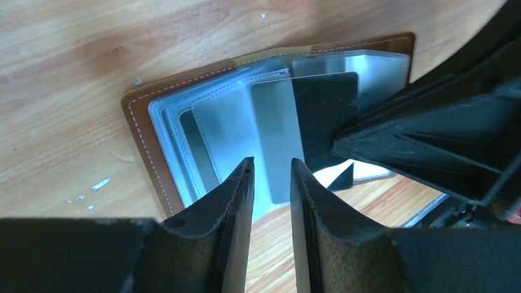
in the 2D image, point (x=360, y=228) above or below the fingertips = below
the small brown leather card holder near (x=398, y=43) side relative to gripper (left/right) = right
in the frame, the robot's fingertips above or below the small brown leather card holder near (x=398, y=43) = below
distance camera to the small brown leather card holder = 20.4 centimetres
